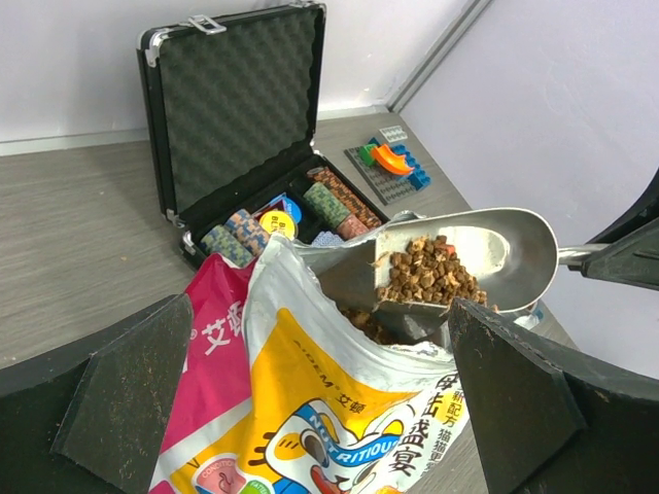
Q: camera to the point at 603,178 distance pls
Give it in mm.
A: 793 mm
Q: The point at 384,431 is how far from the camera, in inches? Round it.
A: 11 in
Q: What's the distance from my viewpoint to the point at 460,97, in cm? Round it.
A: 93 cm
